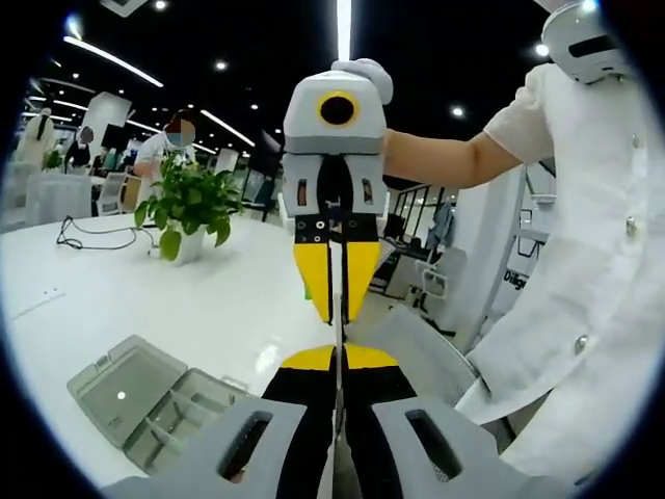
What distance separates the spot at (212, 350) from the camera, in metres?
0.287 m
Tell me if the spot at (358, 178) is beyond 0.2 m from the camera. Write 1 for yes and 0 for no.
0
the depth at the spot at (470, 257), in metres?
2.027 m
Depth check: which is nearer the camera, the spot at (480, 355) or the spot at (406, 284)?
the spot at (480, 355)
From where this photo was taken, how far away is the spot at (383, 363), in metres?
0.083 m
What distance separates the spot at (456, 277) from the camera, in metres?
2.175 m
How far apart, point to point, are the spot at (383, 363) and the spot at (456, 277), in metres?
2.484 m
If I drew a straight line from the spot at (480, 355) to the spot at (406, 284), how long would it be, in metres?
2.921 m
